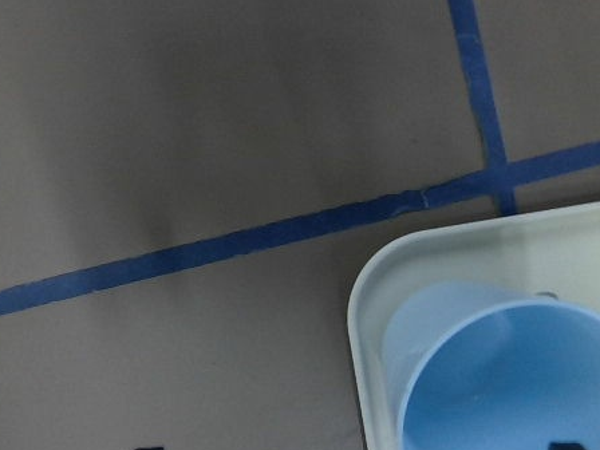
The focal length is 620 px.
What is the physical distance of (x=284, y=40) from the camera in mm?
234

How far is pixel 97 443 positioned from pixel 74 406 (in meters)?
0.018

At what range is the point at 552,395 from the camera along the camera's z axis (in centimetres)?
23.4

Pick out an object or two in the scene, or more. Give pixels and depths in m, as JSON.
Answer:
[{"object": "cream tray", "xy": [366, 354], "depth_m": 0.248}, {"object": "IKEA cup", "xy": [525, 431], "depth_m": 0.241}]

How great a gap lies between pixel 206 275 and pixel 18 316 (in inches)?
2.96

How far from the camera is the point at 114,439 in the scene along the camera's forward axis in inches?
9.89

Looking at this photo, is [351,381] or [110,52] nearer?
[110,52]

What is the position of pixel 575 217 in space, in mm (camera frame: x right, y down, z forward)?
(109, -3, 244)

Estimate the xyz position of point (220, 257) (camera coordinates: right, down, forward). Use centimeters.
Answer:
(-3.1, 1.3, 24.3)

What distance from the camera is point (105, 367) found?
0.810 ft

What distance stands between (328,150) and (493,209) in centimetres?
7.0

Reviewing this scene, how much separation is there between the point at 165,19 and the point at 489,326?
172mm

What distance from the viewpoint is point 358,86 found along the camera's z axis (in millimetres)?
237

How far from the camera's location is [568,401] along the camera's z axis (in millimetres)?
228

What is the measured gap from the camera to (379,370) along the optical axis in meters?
0.250

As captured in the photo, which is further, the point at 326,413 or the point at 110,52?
the point at 326,413

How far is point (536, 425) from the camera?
0.781 feet
